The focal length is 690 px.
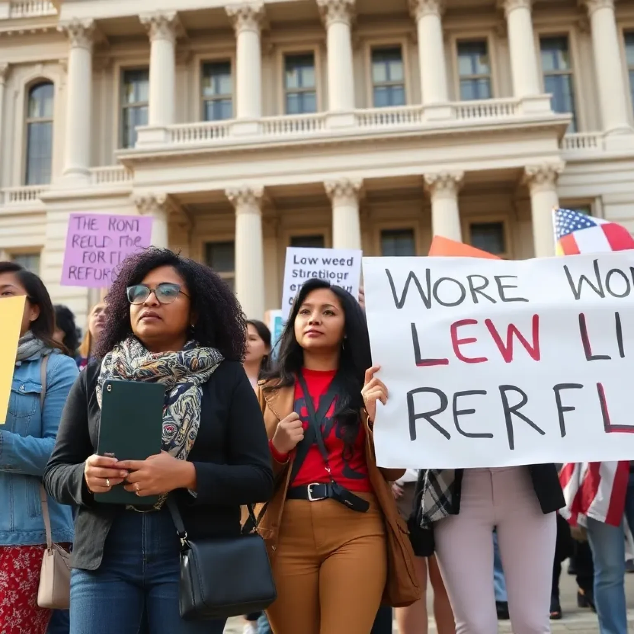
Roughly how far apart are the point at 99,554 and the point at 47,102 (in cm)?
2424

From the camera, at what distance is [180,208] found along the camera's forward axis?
68.0 ft

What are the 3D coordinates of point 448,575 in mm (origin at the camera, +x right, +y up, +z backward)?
(603, -1186, -3170)

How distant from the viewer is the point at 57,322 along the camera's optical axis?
196 inches

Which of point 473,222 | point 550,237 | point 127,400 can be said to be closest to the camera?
point 127,400

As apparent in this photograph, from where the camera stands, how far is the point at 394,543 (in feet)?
9.18

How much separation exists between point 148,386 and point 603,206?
20.0m

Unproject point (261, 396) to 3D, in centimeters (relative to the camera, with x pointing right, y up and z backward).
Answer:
(-25, -36, -315)

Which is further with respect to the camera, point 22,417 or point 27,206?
point 27,206

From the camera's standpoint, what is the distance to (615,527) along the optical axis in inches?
168

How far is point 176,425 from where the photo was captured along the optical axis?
7.52 ft

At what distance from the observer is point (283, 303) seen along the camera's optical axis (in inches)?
289

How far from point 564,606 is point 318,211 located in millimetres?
16524

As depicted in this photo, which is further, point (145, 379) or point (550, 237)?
point (550, 237)

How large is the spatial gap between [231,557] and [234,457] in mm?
357

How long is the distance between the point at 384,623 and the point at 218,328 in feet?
6.23

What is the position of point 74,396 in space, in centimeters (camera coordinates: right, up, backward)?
(-87, -28, -246)

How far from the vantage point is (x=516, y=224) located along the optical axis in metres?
21.0

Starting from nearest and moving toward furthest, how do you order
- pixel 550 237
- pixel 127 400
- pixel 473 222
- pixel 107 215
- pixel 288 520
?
pixel 127 400 → pixel 288 520 → pixel 107 215 → pixel 550 237 → pixel 473 222

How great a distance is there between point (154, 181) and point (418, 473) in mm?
17191

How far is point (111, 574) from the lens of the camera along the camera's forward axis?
2219 mm

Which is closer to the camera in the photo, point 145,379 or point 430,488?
point 145,379

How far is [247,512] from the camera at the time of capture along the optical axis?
154 inches
